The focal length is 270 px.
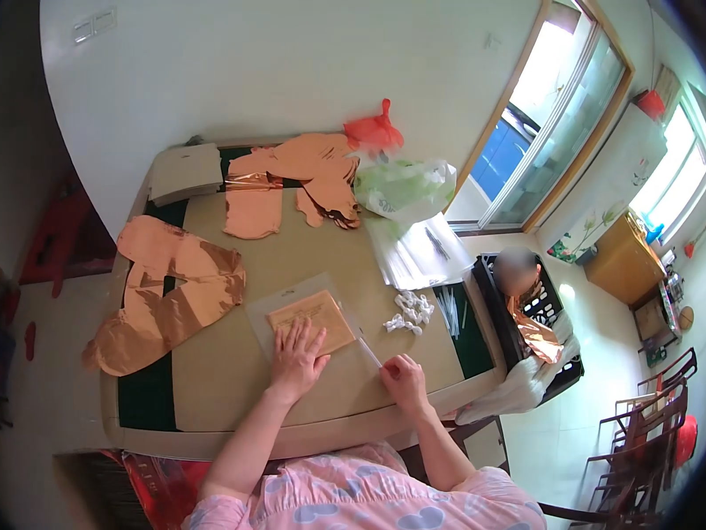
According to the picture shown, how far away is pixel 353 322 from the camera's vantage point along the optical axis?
0.546 m

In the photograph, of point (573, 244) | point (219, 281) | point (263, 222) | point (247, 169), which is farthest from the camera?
point (573, 244)

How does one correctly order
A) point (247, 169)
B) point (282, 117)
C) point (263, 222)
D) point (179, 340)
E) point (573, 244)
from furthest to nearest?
point (573, 244), point (282, 117), point (247, 169), point (263, 222), point (179, 340)

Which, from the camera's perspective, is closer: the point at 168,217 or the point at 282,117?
the point at 168,217

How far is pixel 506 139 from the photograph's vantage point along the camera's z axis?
2.006 meters

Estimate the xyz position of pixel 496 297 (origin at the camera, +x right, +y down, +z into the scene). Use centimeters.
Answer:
(37.6, 8.5, 63.4)

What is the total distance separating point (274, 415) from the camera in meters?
0.382

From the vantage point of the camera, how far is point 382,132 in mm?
936

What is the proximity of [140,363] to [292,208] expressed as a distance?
525mm

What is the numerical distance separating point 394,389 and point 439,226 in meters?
0.496

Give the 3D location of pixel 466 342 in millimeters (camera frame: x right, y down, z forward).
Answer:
(275, 186, 596)

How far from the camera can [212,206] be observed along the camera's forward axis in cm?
64.0

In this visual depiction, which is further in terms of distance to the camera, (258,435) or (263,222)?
(263,222)

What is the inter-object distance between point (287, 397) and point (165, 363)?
0.842 feet

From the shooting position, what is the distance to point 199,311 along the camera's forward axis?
1.549ft

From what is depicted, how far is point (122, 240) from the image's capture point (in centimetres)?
50.3

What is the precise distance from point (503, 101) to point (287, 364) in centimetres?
136.9

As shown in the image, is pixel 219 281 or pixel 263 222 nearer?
pixel 219 281

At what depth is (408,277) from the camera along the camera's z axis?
63.8cm

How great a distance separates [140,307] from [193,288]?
0.135 metres

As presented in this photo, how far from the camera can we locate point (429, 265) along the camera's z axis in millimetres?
670

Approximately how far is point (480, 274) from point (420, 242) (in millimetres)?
197

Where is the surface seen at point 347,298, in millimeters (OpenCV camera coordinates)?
(-11, 72, 575)
